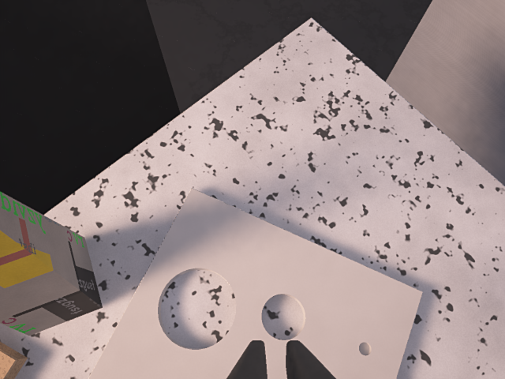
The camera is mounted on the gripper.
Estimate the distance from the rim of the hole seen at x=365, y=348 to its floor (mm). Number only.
3
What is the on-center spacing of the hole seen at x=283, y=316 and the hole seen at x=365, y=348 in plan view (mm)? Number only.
53
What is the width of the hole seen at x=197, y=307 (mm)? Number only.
49
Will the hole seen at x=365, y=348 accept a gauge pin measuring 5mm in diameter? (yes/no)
Yes
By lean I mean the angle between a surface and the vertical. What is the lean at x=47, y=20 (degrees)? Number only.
0
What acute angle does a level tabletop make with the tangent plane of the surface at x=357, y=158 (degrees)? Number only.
0
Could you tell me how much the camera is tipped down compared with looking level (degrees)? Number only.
71
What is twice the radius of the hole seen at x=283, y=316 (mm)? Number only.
28
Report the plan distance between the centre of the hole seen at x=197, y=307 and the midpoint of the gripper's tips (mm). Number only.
47
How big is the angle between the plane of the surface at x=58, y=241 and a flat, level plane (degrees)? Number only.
90
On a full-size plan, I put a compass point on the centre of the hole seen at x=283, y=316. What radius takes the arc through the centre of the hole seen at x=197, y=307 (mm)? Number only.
54
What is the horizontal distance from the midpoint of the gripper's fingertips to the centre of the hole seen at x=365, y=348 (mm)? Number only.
62
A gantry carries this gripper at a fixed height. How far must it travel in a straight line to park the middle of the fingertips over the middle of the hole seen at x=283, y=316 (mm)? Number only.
20
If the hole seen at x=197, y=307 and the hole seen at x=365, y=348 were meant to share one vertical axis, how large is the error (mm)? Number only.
106
